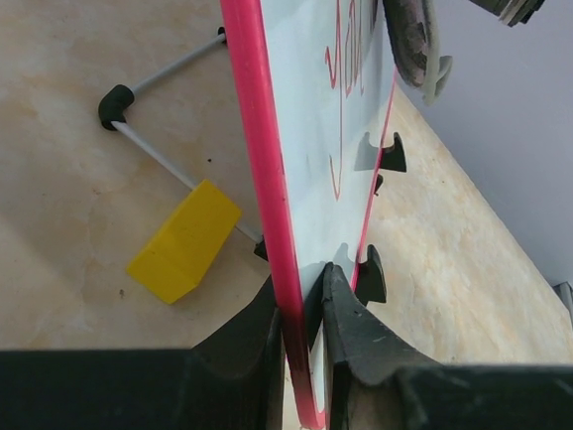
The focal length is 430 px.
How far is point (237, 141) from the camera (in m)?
0.270
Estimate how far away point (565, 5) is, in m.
0.496
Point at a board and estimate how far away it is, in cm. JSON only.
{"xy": [307, 34], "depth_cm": 10.4}
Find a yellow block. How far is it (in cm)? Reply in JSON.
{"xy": [170, 264], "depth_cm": 17.2}
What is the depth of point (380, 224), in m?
0.350
